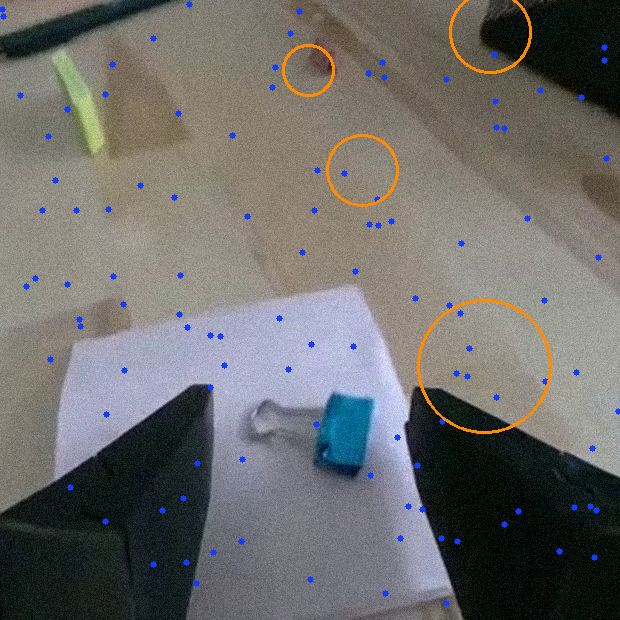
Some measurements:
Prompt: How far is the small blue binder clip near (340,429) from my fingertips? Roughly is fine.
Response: 1 cm

